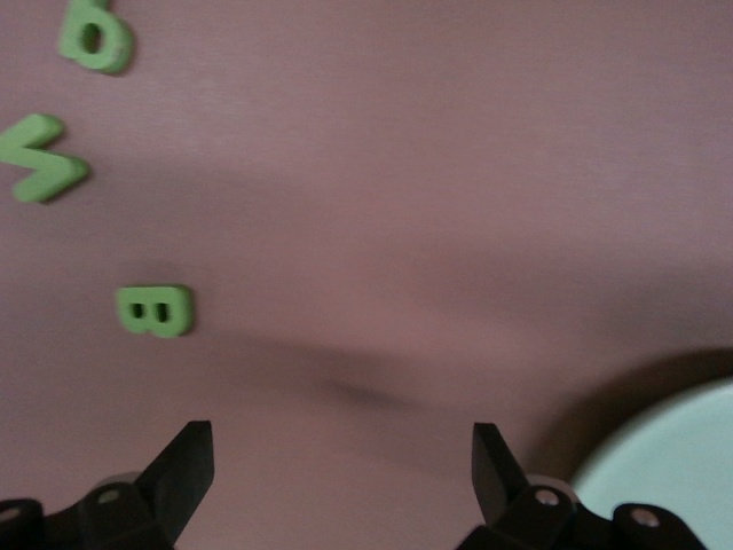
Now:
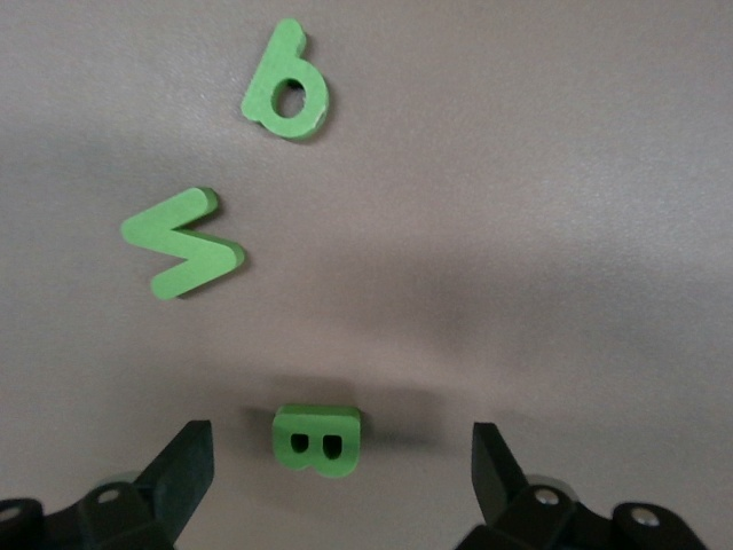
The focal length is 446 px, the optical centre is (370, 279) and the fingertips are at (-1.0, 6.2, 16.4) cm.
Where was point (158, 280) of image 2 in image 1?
[17, 187]
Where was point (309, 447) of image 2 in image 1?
[145, 313]
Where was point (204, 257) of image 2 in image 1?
[51, 168]
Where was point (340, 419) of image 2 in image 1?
[168, 290]
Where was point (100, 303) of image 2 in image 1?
out of view
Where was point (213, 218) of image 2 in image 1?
[55, 137]
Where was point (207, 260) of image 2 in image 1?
[51, 169]
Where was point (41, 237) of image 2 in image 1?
out of view
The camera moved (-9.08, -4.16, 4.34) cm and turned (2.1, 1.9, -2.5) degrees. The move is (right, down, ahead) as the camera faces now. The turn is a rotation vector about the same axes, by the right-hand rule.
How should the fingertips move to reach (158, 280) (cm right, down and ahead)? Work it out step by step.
In image 1: (17, 187)
Lens distortion: small
With the camera's turn undone = (17, 187) rotated by (-2.1, -1.9, 2.5) degrees = (-1, 186)
Parallax in x = -1 - 158 = -159 px
Pixels from centre = -1 - 370 = -371 px
Depth = (focal length * move right - pixels from centre * move ahead) / parallax = (446 * (-9.08) - (-371) * 4.34) / (-159) = (-4049.68 - (-1610.14)) / (-159) = -2439.54 / (-159) = 15.3 cm
Right of the camera = (x - centre x) * depth / focal length = (158 - 370) * 15.3 / 446 = -7.3 cm
Down from the camera = (y - centre y) * depth / focal length = (280 - 279) * 15.3 / 446 = 0.0 cm
Offset = (right, down, depth) - fingertips = (-7.3, 0.0, 15.3) - (-1.0, 6.2, 16.4) = (-6.3, -6.2, -1.1) cm
Between the fingers? no
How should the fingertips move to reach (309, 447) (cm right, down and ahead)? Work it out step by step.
In image 1: (145, 313)
Lens distortion: small
With the camera's turn undone = (145, 313) rotated by (-2.1, -1.9, 2.5) degrees = (124, 320)
Parallax in x = 124 - 309 = -185 px
Pixels from centre = 124 - 370 = -246 px
Depth = (focal length * move right - pixels from centre * move ahead) / parallax = (446 * (-9.08) - (-246) * 4.34) / (-185) = (-4049.68 - (-1067.64)) / (-185) = -2982.04 / (-185) = 16.1 cm
Right of the camera = (x - centre x) * depth / focal length = (309 - 370) * 16.1 / 446 = -2.2 cm
Down from the camera = (y - centre y) * depth / focal length = (447 - 279) * 16.1 / 446 = 6.1 cm
Offset = (right, down, depth) - fingertips = (-2.2, 6.1, 16.1) - (-1.0, 6.2, 16.4) = (-1.2, -0.1, -0.3) cm
Between the fingers? yes
